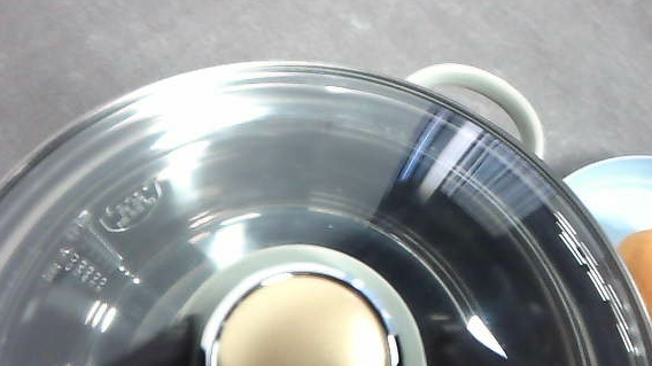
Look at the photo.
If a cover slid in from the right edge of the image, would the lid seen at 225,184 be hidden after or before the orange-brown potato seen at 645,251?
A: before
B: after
B

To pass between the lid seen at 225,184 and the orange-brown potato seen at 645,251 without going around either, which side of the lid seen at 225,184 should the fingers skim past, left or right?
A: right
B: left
A

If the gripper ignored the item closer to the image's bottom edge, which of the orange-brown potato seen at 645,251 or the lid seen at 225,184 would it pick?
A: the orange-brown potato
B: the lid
B

